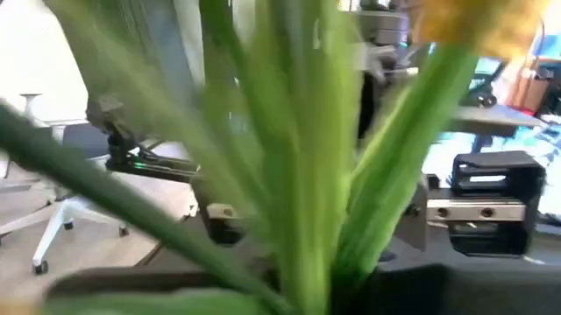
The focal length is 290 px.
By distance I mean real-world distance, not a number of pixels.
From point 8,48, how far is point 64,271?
121.0cm

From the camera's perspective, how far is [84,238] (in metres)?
1.565

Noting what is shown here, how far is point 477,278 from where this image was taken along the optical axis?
3.5cm

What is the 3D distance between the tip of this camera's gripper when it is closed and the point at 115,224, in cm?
192.5

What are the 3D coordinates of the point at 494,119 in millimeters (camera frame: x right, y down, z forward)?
(637, -118, 857)

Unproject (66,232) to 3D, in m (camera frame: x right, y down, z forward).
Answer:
(-1.241, 0.420, 1.590)

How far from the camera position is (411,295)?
45 mm

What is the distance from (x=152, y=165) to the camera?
66.4 cm

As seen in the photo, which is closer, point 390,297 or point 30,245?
point 390,297

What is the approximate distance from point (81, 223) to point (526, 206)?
2055 mm

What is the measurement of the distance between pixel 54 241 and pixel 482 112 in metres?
2.070

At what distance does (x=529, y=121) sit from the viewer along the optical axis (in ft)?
2.833

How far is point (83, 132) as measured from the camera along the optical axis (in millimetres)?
1474

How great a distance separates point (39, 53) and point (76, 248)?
1.093m

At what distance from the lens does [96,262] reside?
1.429 metres

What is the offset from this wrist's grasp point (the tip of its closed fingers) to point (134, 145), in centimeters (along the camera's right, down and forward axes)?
(-35.8, -4.7, 54.2)

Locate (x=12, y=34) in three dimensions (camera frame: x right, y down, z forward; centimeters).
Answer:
(-147.6, -66.9, 152.7)

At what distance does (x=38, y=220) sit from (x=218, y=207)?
1969mm

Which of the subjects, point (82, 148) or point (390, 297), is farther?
point (82, 148)

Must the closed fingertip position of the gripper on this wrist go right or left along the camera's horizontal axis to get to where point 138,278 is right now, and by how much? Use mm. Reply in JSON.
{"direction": "left", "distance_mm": 29}

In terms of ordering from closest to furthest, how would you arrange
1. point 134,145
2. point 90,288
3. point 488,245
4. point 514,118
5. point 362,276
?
1. point 90,288
2. point 362,276
3. point 488,245
4. point 134,145
5. point 514,118

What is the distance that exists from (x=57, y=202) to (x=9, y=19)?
1032mm

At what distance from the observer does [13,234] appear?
1.548m

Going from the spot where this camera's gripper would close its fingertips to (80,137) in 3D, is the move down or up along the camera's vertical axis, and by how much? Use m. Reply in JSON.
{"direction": "up", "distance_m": 0.124}

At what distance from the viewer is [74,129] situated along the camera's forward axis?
1.463 metres

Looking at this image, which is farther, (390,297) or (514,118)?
(514,118)

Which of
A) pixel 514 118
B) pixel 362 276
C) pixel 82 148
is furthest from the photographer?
pixel 82 148
